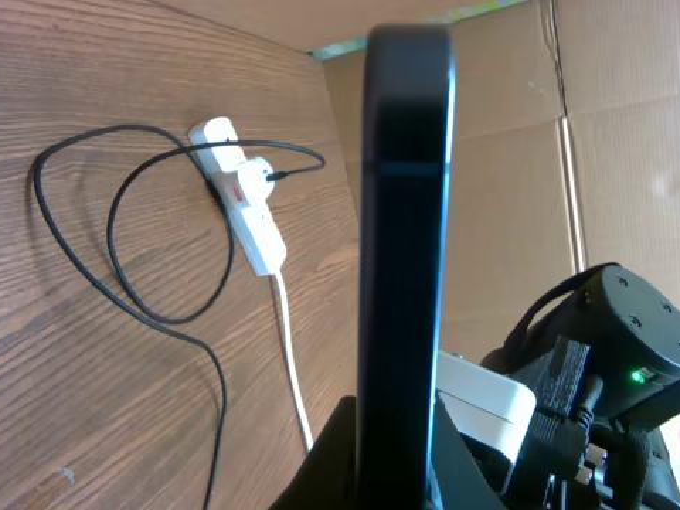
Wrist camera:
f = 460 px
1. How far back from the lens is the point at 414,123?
Approx. 50 mm
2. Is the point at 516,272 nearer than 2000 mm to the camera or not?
Yes
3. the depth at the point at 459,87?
Approx. 886 mm
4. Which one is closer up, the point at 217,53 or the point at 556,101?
The point at 217,53
